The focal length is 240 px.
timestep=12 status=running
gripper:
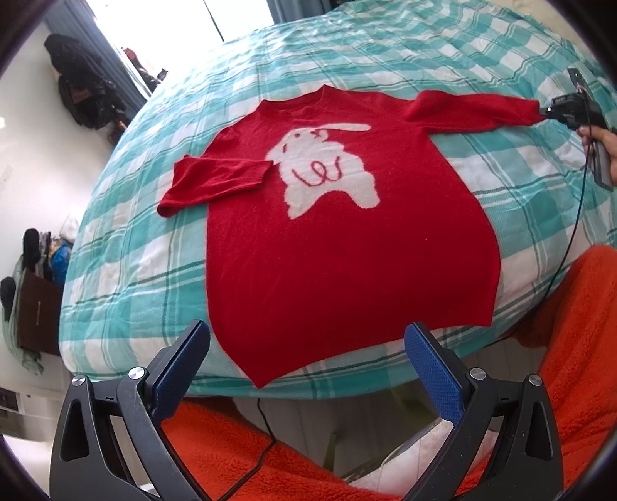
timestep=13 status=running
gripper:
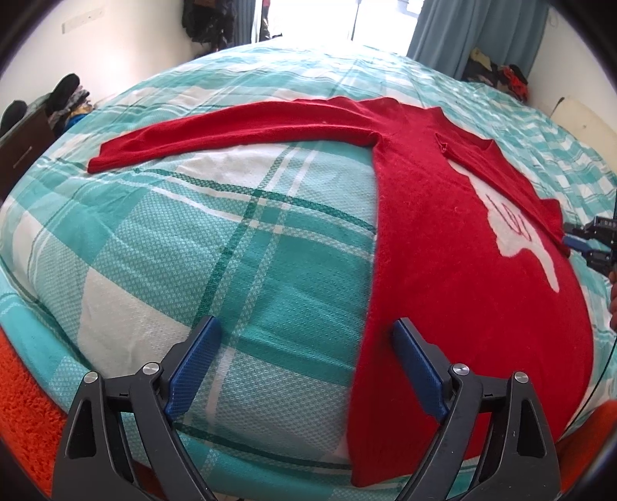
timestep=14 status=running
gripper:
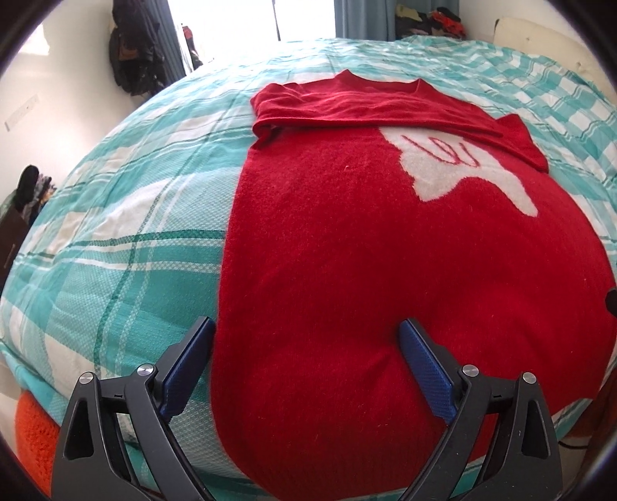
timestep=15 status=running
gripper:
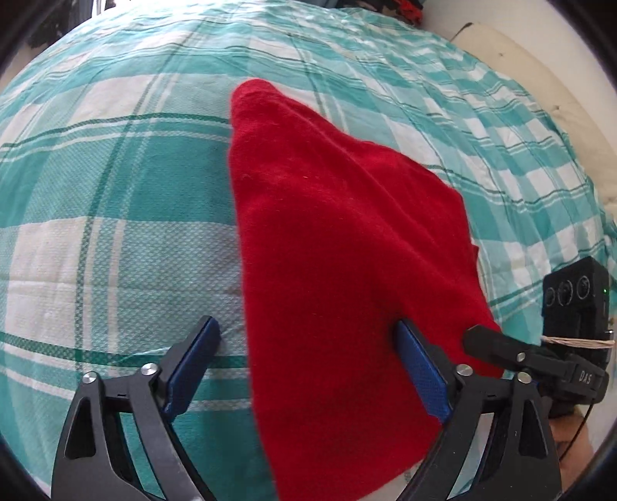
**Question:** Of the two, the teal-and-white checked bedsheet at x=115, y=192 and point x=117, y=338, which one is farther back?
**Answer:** The teal-and-white checked bedsheet at x=115, y=192

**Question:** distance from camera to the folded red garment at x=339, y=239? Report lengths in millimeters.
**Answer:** 104 mm

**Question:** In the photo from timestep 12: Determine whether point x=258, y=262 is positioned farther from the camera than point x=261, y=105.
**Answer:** No

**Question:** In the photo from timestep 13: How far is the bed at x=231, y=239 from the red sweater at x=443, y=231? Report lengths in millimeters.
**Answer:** 145 mm

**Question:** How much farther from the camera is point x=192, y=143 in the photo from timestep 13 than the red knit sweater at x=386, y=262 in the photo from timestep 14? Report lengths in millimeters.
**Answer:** 80 mm

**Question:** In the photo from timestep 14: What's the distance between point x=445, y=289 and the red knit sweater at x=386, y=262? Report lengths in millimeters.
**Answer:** 33 mm

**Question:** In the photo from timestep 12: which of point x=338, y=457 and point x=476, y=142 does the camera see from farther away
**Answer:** Point x=338, y=457

